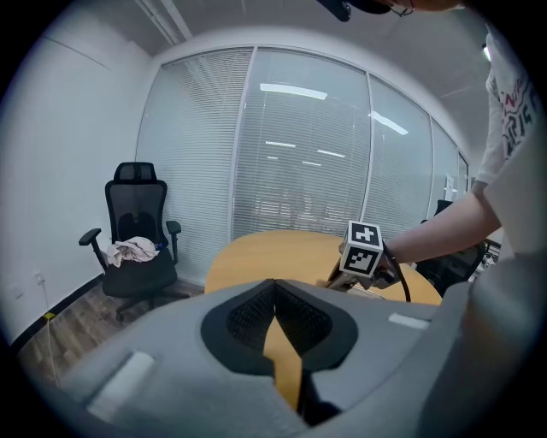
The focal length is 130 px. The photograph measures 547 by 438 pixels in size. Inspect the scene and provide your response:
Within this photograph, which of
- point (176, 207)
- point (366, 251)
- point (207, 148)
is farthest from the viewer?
point (176, 207)

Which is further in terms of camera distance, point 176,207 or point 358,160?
point 176,207

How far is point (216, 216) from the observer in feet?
3.399

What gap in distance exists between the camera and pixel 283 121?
877 mm

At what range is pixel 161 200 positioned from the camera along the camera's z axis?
89.6cm

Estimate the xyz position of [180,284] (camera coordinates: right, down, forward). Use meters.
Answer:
(-0.988, 0.722, 1.115)

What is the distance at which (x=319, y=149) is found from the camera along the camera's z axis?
91.9cm

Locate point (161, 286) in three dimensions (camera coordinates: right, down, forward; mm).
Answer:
(-712, 440, 607)

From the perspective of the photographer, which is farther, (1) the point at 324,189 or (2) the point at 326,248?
(1) the point at 324,189

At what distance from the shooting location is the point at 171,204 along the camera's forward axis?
101.1 centimetres

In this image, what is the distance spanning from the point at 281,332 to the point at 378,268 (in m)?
0.246

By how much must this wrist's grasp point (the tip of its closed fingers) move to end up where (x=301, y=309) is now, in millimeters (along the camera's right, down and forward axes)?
(11, 8, -36)

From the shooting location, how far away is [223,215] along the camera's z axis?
103.3 centimetres

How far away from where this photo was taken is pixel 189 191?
0.988 meters

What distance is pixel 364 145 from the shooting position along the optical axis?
0.898m

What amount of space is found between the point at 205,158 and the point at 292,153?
27.72 inches

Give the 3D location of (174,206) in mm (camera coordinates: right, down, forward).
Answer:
(-901, -97, 1015)

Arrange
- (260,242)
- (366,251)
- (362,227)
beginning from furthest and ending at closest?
(260,242) > (362,227) > (366,251)

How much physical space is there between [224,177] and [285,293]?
1.033 metres

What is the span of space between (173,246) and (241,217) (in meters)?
0.596

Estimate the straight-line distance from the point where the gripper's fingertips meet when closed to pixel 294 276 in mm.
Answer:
344

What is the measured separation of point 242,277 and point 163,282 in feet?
2.292

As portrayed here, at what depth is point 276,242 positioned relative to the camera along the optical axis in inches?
27.61

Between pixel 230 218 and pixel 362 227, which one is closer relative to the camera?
pixel 362 227

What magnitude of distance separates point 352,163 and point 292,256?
3.045ft

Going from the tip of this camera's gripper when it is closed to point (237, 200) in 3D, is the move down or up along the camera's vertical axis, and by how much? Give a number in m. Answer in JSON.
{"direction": "up", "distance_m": 0.187}

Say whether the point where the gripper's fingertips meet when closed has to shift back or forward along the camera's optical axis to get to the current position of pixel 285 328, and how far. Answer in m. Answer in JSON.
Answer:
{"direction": "back", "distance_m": 0.022}
